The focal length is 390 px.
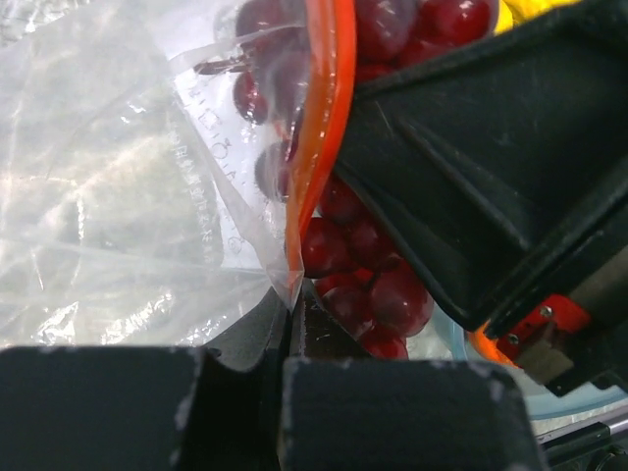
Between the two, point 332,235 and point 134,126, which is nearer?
point 332,235

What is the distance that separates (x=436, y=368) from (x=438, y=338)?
0.333 metres

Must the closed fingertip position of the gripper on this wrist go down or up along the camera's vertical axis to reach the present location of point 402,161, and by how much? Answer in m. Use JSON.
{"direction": "up", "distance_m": 0.038}

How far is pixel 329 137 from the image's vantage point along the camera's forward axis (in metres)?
0.109

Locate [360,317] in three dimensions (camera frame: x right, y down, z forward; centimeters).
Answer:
(1.8, 2.9, 14.2)

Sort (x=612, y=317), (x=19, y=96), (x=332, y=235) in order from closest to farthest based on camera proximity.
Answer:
(x=612, y=317) → (x=332, y=235) → (x=19, y=96)

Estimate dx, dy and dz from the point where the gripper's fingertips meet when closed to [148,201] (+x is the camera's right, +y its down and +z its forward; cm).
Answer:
(-10.7, -4.3, 11.5)

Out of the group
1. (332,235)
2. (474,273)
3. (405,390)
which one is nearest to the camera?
(405,390)

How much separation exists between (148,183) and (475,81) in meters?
0.234

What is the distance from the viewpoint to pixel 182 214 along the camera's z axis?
282 mm

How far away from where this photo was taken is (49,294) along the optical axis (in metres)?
0.249

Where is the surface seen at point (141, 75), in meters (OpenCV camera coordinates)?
(-0.114, -0.108, 0.253)

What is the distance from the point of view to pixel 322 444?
2.9 cm

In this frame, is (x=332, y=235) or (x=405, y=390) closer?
(x=405, y=390)

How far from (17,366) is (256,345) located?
0.052m

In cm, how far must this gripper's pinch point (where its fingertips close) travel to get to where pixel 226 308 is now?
17.3

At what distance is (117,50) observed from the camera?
0.248 metres

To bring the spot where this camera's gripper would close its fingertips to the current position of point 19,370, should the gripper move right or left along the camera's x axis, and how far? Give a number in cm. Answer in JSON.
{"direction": "left", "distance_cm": 1.9}

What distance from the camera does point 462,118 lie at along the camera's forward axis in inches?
3.33

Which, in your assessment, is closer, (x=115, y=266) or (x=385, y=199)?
(x=385, y=199)

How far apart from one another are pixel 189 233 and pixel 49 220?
0.294ft

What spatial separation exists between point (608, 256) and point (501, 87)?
0.124ft

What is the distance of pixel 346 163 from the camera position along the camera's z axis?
114 millimetres

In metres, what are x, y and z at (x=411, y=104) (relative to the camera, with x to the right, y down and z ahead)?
(0.024, -0.033, 0.094)

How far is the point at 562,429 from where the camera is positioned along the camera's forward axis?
0.401 metres

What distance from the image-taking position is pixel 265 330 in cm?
9.1
